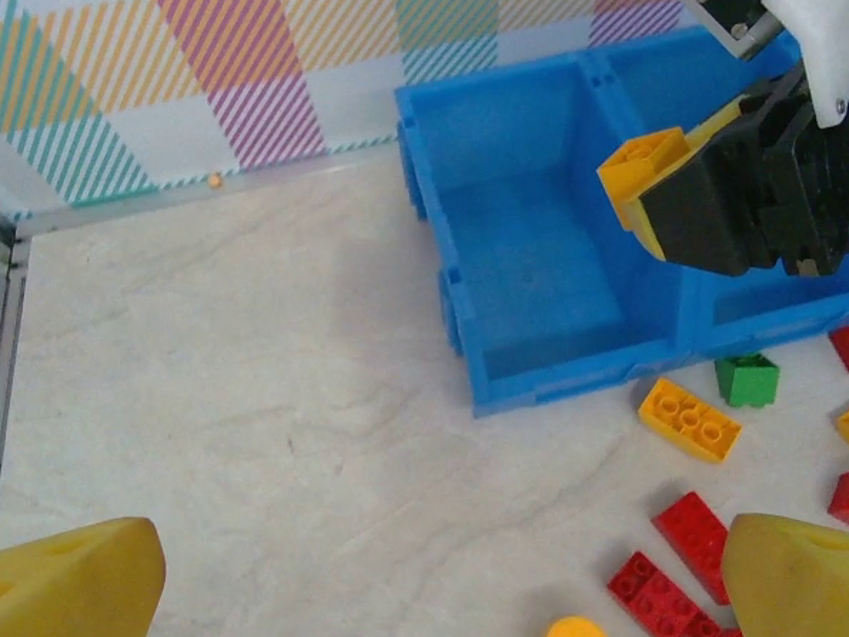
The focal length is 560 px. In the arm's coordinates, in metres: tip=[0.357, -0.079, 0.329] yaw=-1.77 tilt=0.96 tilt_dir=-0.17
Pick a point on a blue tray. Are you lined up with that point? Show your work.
Blue tray: pixel (561, 310)
Going straight down, the gripper lands at: (460, 618)
Offset right in the picture ≈ 0.088 m
Offset up in the picture ≈ 0.221 m
Picture right, in the arm's axes = (cos(yaw), sin(yaw)) = (cos(-1.77), sin(-1.77)) = (-0.198, -0.980)
Picture up, in the arm's axes = (-sin(yaw), cos(yaw)) = (0.980, -0.198)
Move = offset right × picture right + offset up × picture up = 0.088 × (-0.198, -0.980) + 0.221 × (0.980, -0.198) = (0.199, -0.130) m
Target = tip + move = (0.357, -0.079) + (0.199, -0.130) = (0.556, -0.209) m
Distance to move = √(0.199² + (-0.130)²) = 0.238 m
Lined up (within 0.02 m)? 0.238 ≥ 0.02, so no
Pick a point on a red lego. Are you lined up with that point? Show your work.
Red lego: pixel (694, 532)
Going straight down, the gripper lands at: (460, 618)
Offset right in the picture ≈ 0.154 m
Offset up in the picture ≈ 0.047 m
Picture right, in the arm's axes = (cos(yaw), sin(yaw)) = (cos(-1.77), sin(-1.77)) = (-0.198, -0.980)
Picture up, in the arm's axes = (-sin(yaw), cos(yaw)) = (0.980, -0.198)
Move = offset right × picture right + offset up × picture up = 0.154 × (-0.198, -0.980) + 0.047 × (0.980, -0.198) = (0.016, -0.160) m
Target = tip + move = (0.357, -0.079) + (0.016, -0.160) = (0.373, -0.239) m
Distance to move = √(0.016² + (-0.160)²) = 0.161 m
Lined up (within 0.02 m)? 0.161 ≥ 0.02, so no
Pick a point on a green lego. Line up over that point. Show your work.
Green lego: pixel (748, 379)
Going straight down, the gripper lands at: (460, 618)
Offset right in the picture ≈ 0.210 m
Offset up in the picture ≈ 0.148 m
Picture right, in the arm's axes = (cos(yaw), sin(yaw)) = (cos(-1.77), sin(-1.77)) = (-0.198, -0.980)
Picture up, in the arm's axes = (-sin(yaw), cos(yaw)) = (0.980, -0.198)
Move = offset right × picture right + offset up × picture up = 0.210 × (-0.198, -0.980) + 0.148 × (0.980, -0.198) = (0.103, -0.235) m
Target = tip + move = (0.357, -0.079) + (0.103, -0.235) = (0.460, -0.314) m
Distance to move = √(0.103² + (-0.235)²) = 0.257 m
Lined up before moving (within 0.02 m)? 0.257 ≥ 0.02, so no
